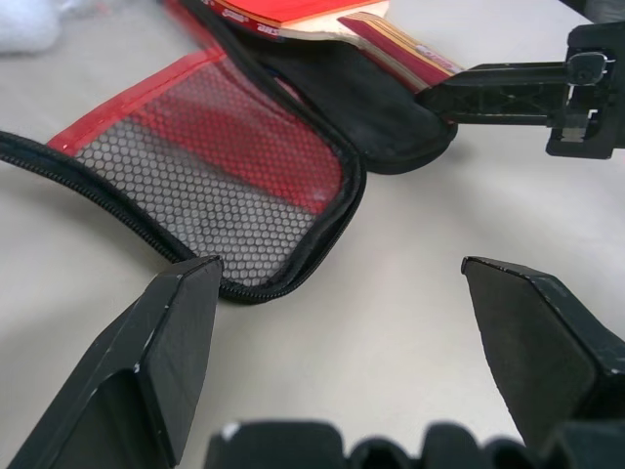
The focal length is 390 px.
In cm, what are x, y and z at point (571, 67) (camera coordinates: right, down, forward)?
(11.6, -7.5, 17.1)

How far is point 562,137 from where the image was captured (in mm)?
189

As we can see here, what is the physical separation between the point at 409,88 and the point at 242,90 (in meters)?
0.10

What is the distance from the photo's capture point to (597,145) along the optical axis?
18.2 centimetres

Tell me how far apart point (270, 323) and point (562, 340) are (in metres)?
0.11

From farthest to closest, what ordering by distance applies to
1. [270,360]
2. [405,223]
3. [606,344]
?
[405,223]
[270,360]
[606,344]

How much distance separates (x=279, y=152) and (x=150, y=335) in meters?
0.15

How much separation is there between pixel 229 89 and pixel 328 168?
0.224 feet

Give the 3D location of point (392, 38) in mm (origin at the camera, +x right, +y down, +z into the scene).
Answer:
(50, -125, 243)

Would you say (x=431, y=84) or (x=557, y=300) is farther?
(x=431, y=84)

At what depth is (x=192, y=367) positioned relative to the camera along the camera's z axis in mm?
77

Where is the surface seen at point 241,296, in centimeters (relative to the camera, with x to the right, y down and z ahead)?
(-2.9, 2.5, 15.7)

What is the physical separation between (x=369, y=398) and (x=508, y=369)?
81mm

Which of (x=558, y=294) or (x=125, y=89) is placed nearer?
(x=558, y=294)

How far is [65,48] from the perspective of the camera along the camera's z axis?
205 millimetres

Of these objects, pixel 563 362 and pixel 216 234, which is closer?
pixel 563 362

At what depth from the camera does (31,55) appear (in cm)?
19.5

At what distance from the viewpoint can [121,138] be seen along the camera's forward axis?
172 millimetres

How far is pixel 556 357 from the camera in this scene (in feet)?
0.22

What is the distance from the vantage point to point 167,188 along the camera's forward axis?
0.17 metres

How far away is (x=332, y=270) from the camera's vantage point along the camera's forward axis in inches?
7.13

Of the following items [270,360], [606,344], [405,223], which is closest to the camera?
[606,344]

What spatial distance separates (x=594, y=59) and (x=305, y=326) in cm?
16.9
